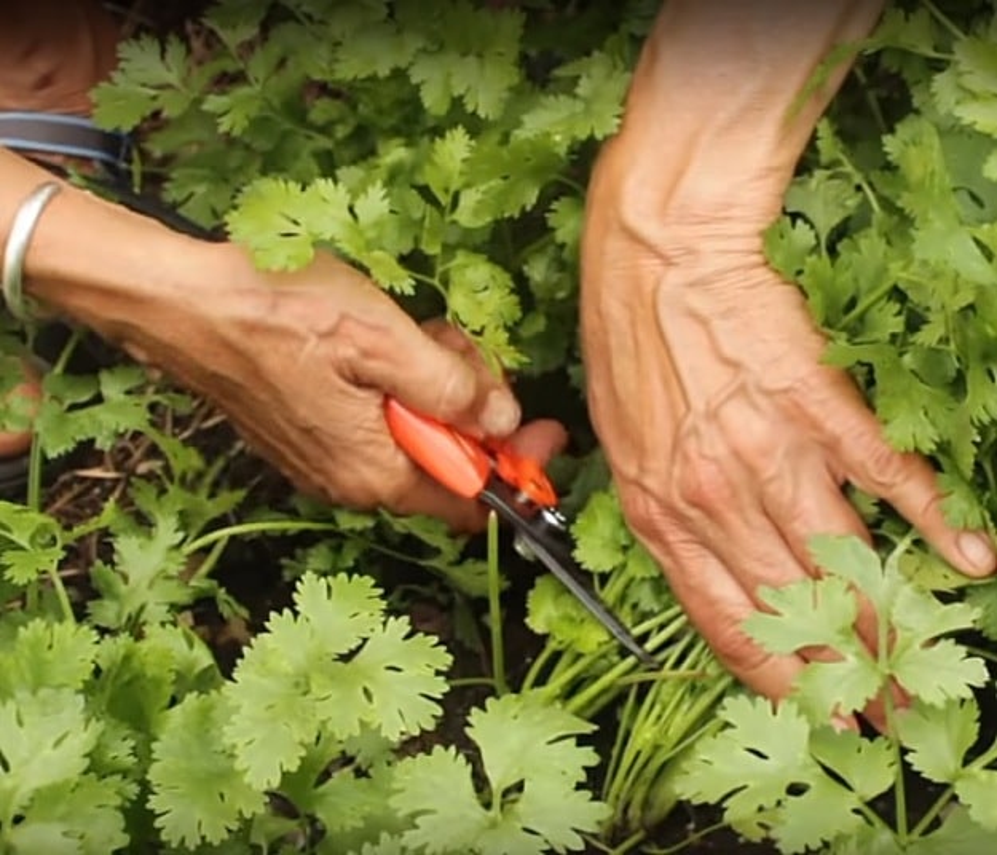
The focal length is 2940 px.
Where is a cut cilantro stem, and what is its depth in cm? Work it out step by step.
Pixel: (495, 610)
Edge pixels: (492, 511), (501, 693)
Apparent size = √((501 − 492)² + (693 − 511)²) = 182 px
Real size ≈ 6.2 cm
Distance from the camera = focal length × real size / apparent size = 2940 × 6.2 / 182 = 100.2 cm
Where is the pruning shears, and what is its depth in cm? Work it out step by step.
Pixel: (506, 500)
Edge pixels: (388, 397), (656, 662)
Apparent size = √((656 − 388)² + (662 − 397)²) = 377 px
Real size ≈ 12.8 cm
Distance from the camera = focal length × real size / apparent size = 2940 × 12.8 / 377 = 99.8 cm
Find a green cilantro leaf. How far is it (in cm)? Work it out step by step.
Pixel: (326, 683)
Edge pixels: (224, 732), (426, 637)
Apparent size = √((426 − 224)² + (732 − 637)²) = 223 px
Real size ≈ 6.8 cm
Distance from the camera = focal length × real size / apparent size = 2940 × 6.8 / 223 = 89.7 cm
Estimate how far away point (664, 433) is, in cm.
97.7
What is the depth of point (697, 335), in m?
0.973
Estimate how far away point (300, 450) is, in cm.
102.2
